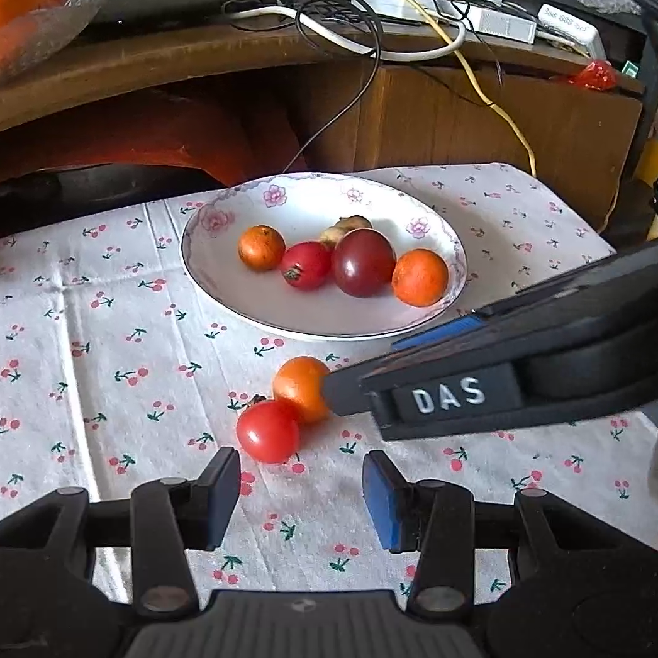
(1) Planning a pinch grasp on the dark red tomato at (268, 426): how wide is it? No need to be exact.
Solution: About 0.03 metres, judging by the image.
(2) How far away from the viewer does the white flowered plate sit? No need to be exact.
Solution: 0.35 metres from the camera.
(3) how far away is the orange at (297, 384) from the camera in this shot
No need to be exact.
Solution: Looks like 0.22 metres.
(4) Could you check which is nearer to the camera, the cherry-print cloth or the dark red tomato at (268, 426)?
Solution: The dark red tomato is the nearer one.
